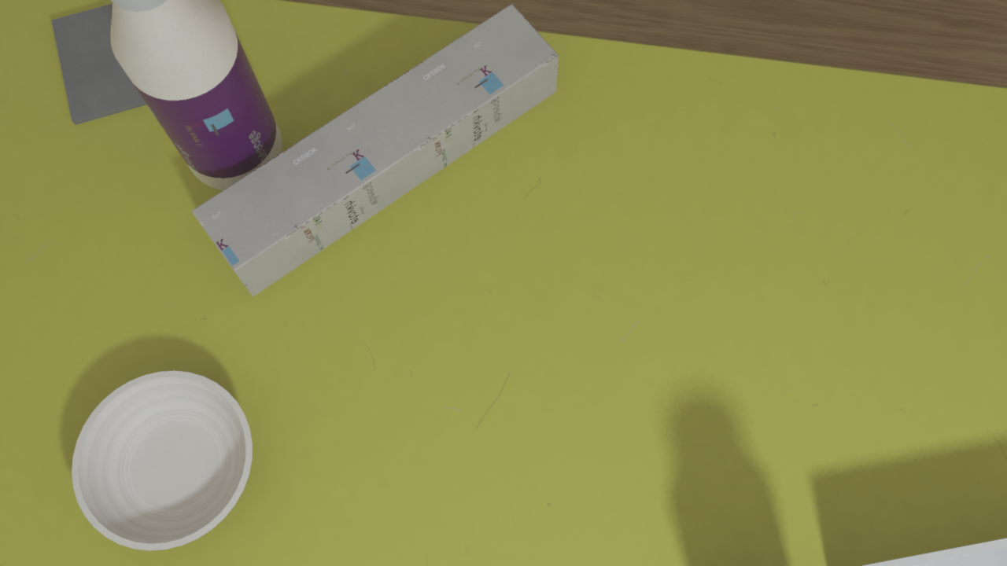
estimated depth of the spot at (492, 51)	53 cm.
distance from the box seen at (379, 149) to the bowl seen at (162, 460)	19 cm.
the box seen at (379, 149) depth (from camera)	51 cm.
